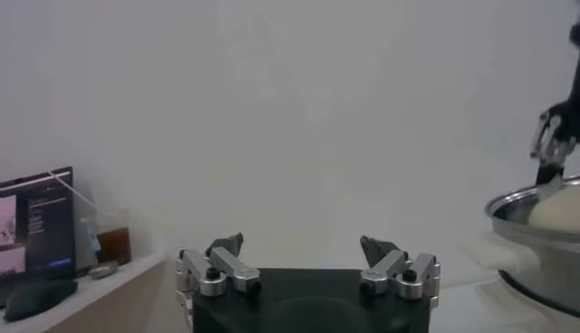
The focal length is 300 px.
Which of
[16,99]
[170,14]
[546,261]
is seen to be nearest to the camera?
[546,261]

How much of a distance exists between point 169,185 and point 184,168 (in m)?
0.055

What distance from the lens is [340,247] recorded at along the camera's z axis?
66.6 centimetres

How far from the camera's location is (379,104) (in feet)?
2.092

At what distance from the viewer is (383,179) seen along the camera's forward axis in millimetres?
645

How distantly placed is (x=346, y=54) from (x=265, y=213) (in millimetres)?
392

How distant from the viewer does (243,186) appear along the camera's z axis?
68.3 centimetres

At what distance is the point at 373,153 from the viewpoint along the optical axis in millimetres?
644

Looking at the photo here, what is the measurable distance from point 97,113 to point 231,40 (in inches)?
14.66

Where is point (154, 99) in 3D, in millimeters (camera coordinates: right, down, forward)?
(-322, -162, 697)

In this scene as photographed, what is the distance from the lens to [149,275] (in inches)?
28.51

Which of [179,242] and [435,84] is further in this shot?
[179,242]

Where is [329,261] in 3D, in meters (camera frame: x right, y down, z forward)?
(0.085, 0.210, 0.670)

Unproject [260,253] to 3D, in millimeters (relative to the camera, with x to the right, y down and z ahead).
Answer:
(-72, 198, 688)

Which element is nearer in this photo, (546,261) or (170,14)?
(546,261)

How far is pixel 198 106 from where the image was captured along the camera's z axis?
0.685 metres

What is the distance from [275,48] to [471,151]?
0.473 metres

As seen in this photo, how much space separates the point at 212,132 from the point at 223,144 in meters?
0.037

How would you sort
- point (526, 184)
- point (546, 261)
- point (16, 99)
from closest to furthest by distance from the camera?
point (546, 261)
point (526, 184)
point (16, 99)

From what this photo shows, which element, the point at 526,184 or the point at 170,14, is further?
the point at 170,14

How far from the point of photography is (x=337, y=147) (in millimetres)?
653

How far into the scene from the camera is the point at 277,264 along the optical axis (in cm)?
68.6

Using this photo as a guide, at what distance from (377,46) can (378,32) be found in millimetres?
31
